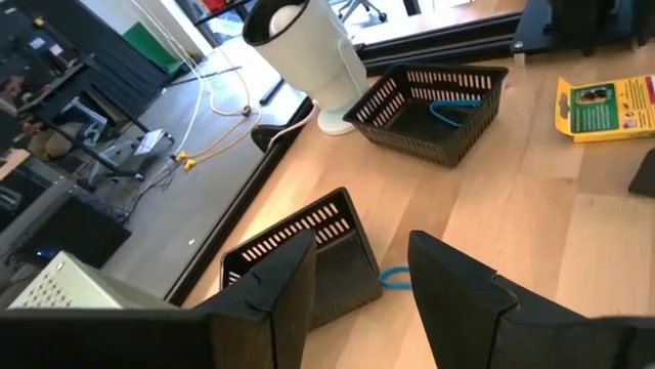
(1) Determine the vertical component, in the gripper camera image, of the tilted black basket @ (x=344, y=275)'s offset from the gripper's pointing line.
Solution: down 5.5 in
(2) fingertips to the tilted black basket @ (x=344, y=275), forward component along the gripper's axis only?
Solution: 7.3 in
